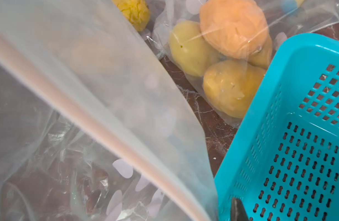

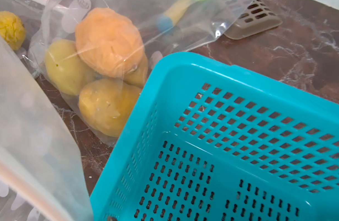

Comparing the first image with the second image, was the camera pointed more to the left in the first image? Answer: yes
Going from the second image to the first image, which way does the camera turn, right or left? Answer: left
